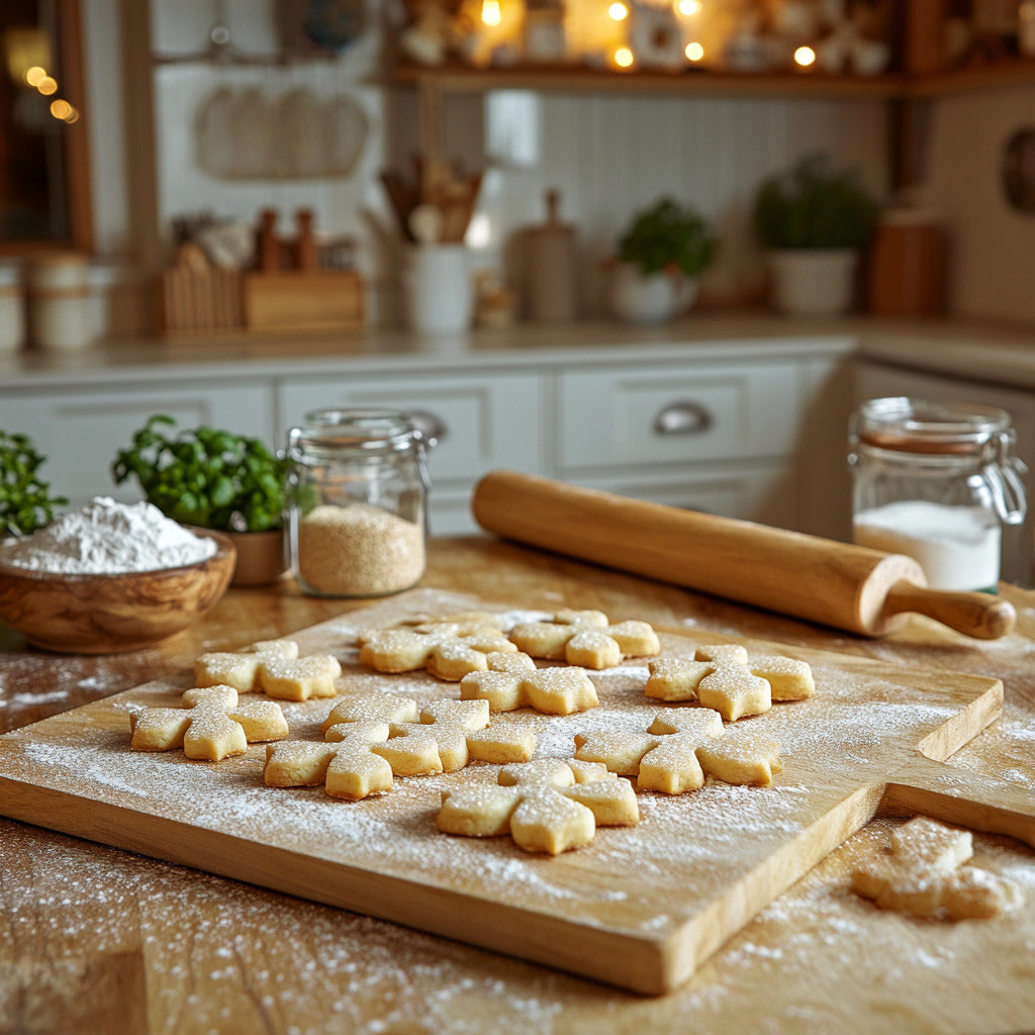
So how far away from us is the wooden rolling pin at column 728, row 558 in this picture (m)? No need to be exact. Answer in JSON. -> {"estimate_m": 1.4}
Can the hand, opened 0.04 metres, get around the wooden rolling pin at column 728, row 558? Answer in JSON. -> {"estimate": false}
What's the camera depth reading for the glass jar of flour at column 937, row 486 (m)? No need to be exact. Answer in JSON. -> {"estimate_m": 1.4}
